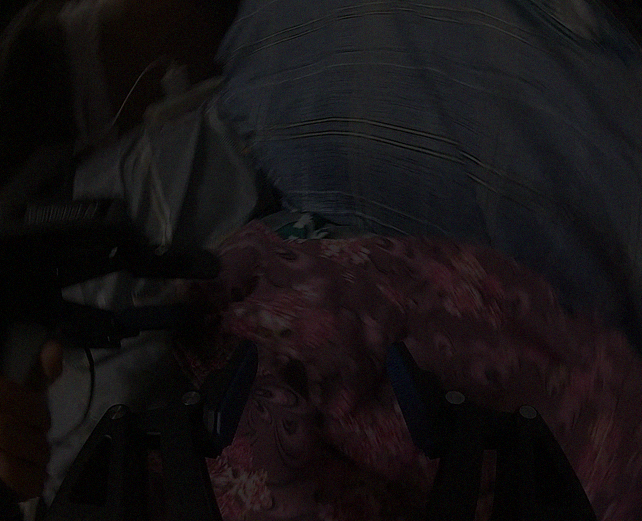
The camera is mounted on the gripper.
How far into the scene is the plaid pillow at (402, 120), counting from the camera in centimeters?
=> 21.4 cm
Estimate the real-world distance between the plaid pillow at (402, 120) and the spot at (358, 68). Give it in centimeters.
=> 7.6 cm
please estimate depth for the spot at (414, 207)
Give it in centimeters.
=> 23.4 cm
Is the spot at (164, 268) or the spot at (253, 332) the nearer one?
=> The spot at (164, 268)
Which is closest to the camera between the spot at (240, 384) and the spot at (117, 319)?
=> The spot at (240, 384)
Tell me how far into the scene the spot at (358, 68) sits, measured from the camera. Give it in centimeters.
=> 21.9 cm
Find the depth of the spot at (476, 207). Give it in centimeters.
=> 19.6 cm
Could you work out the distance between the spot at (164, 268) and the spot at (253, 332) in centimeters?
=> 7.9 cm
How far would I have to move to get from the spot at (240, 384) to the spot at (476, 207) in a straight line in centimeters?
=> 21.3 cm
